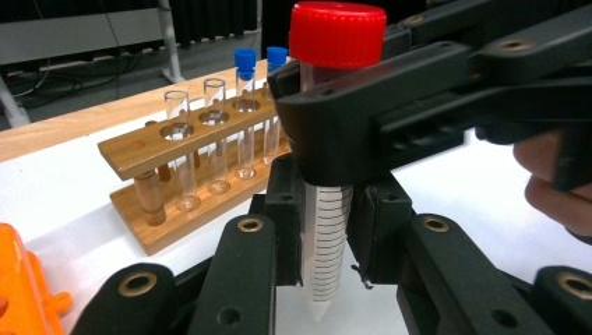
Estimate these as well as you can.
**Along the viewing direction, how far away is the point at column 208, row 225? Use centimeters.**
Around 25.5 cm.

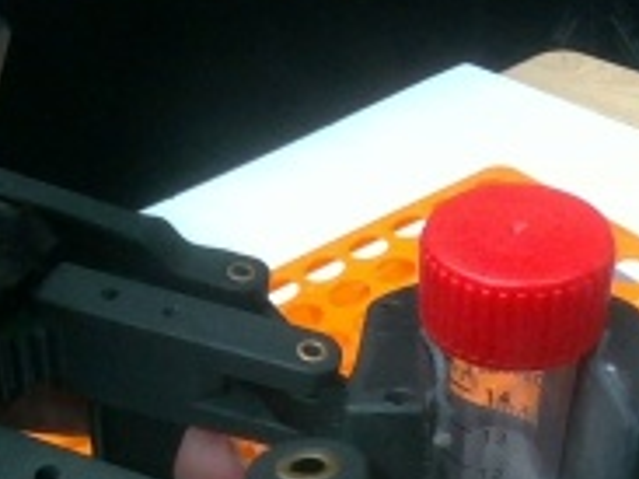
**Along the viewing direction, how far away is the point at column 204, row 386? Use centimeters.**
Around 12.4 cm.

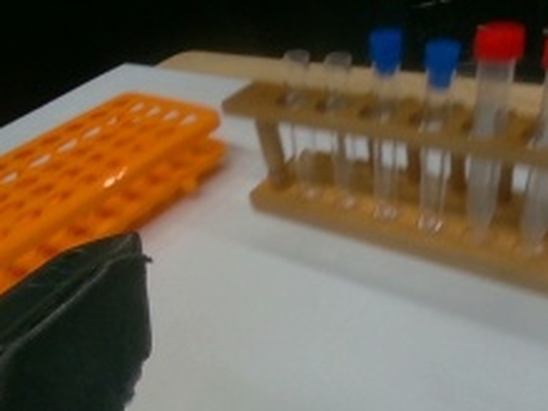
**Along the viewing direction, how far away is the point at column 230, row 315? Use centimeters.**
Around 31.5 cm.

